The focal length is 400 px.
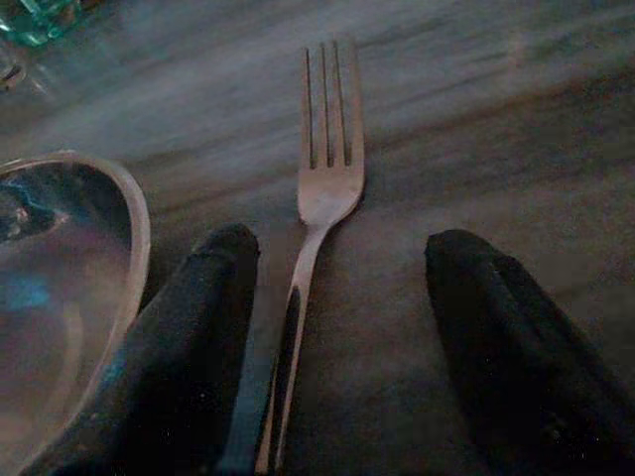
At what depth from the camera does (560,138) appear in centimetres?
11.1

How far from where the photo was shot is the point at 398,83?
0.15 metres

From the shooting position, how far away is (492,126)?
0.12 m

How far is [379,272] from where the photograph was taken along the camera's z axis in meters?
0.10

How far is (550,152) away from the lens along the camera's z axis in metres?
0.11

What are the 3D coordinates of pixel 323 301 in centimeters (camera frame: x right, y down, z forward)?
(0.2, 1.8, 10.1)

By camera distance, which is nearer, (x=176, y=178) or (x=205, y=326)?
(x=205, y=326)

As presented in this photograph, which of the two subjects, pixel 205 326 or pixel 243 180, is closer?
pixel 205 326

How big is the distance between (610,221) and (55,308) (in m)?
0.16

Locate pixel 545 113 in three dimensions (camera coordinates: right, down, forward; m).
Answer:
(0.067, -0.035, 0.118)

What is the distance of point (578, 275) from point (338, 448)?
6.0cm

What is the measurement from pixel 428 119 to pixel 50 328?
140 mm

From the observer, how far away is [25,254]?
14.6 centimetres

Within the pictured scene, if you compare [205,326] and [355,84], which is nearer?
[205,326]

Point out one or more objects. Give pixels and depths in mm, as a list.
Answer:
- fork (321, 178): 127 mm

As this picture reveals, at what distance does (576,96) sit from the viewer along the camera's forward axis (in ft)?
0.39

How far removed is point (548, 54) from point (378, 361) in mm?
117

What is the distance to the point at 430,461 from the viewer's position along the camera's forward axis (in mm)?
74
